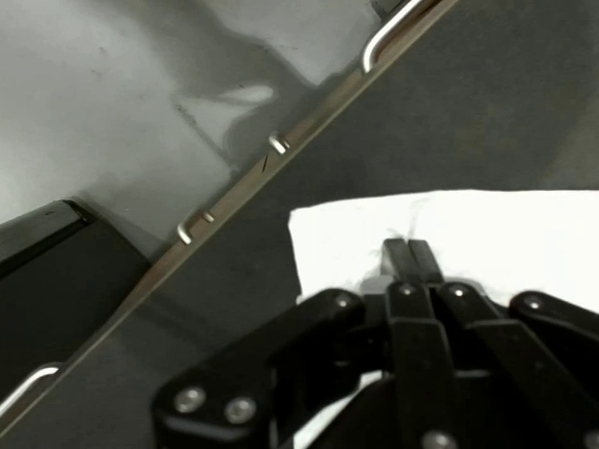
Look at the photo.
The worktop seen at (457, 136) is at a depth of 16.2 cm.
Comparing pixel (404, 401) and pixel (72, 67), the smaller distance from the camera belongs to pixel (404, 401).
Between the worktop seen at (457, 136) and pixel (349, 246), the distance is 5.6 cm.
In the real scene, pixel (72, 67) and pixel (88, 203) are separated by 28.2 cm, point to point.
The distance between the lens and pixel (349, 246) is 16.9 cm.
